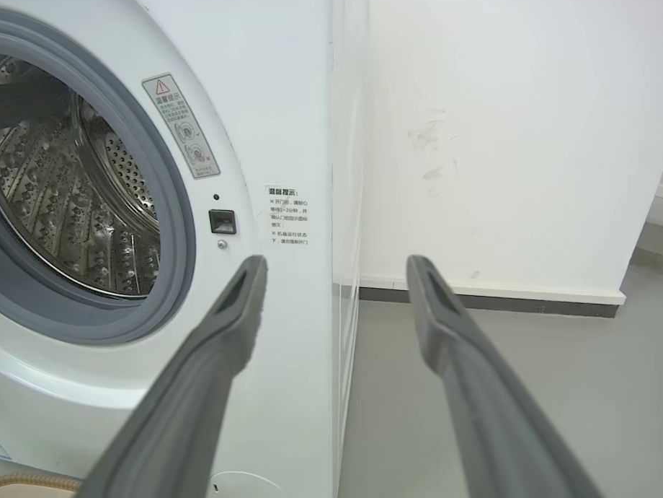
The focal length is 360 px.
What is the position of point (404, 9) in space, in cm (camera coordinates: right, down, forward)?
(15.0, -49.1, 71.4)

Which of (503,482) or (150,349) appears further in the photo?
(150,349)

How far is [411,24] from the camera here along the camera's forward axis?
2.380 ft

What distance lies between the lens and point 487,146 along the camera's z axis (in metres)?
0.807

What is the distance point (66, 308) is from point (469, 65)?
0.840 meters

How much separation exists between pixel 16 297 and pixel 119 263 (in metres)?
0.259

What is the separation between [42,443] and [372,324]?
0.701 meters

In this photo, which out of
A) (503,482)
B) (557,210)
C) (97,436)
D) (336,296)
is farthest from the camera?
(557,210)

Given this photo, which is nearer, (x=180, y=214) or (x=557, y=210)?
(x=180, y=214)

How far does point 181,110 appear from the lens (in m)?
0.275

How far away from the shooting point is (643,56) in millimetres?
688

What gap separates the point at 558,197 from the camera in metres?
0.828

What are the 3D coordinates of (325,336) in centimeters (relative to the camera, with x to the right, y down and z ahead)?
(-0.6, 8.2, 33.3)

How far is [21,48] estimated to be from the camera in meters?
0.265

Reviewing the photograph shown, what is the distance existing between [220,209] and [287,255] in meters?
0.073

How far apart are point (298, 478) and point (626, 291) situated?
1108 millimetres

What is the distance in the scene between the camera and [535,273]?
3.009ft

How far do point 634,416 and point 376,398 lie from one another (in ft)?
1.643

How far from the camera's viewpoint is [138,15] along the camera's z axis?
0.796ft

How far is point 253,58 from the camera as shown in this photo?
23.3 cm

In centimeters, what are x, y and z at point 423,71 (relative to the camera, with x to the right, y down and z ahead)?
(19.9, -38.7, 76.2)

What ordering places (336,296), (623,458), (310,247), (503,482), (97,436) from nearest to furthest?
(503,482) → (310,247) → (336,296) → (97,436) → (623,458)

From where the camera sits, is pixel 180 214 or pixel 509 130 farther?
pixel 509 130
